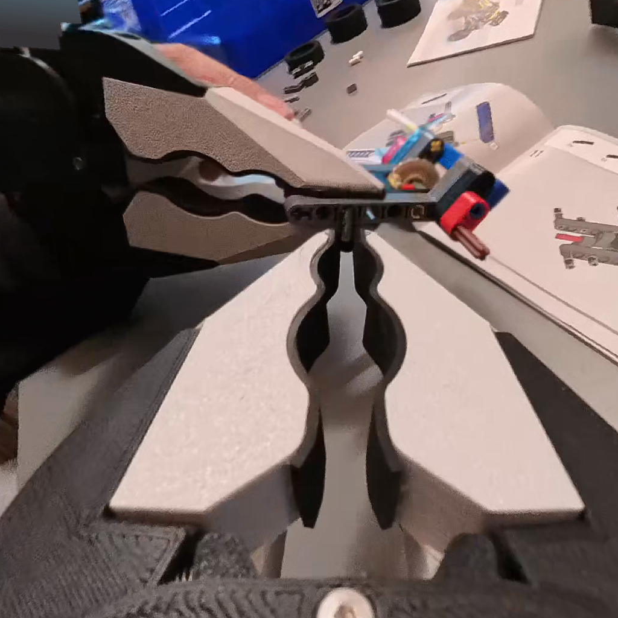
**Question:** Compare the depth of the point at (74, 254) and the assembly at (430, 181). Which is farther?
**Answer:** point at (74, 254)

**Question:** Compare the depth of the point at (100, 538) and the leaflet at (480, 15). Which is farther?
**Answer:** leaflet at (480, 15)

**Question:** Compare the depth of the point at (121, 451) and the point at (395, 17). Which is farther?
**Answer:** point at (395, 17)

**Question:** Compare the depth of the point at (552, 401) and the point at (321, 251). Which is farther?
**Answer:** point at (321, 251)

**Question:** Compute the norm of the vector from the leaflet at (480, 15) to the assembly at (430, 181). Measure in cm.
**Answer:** 33.9

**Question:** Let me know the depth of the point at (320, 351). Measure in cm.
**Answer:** 11.3

